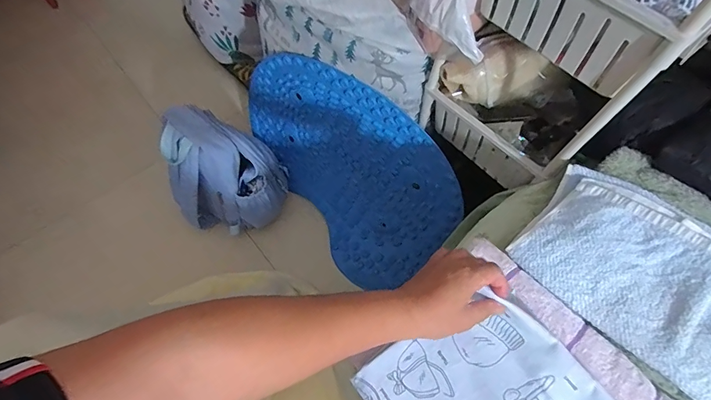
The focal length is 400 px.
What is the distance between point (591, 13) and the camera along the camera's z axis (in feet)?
1.435

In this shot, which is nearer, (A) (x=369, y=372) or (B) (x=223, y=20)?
(A) (x=369, y=372)

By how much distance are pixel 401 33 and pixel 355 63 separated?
0.115 m

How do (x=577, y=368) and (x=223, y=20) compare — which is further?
(x=223, y=20)

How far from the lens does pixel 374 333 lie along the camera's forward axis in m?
0.354

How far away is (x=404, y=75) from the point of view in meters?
0.704

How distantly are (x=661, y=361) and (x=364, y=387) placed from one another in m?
0.320

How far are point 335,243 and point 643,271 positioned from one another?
678mm

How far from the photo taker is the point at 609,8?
41.8 centimetres

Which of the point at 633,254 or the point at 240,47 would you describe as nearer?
the point at 633,254

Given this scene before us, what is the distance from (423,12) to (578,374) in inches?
19.38

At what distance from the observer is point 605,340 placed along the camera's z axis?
1.478 feet

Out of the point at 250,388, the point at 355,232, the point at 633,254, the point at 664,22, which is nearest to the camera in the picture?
the point at 250,388

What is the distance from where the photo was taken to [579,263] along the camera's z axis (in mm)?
470

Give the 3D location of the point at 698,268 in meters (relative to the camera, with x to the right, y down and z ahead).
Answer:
(0.388, 0.078, 0.450)

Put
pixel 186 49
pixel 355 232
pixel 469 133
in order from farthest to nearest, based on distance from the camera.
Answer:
pixel 186 49, pixel 355 232, pixel 469 133

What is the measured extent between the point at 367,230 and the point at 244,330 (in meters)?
0.718

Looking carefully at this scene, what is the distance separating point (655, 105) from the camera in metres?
0.510

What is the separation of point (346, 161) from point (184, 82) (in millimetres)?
990

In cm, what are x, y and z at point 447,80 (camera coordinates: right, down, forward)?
(15.5, -20.1, 67.0)

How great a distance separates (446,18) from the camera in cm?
55.6

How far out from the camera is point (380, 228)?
0.977 m

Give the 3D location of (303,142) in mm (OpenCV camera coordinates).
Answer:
(-132, -147, 1010)
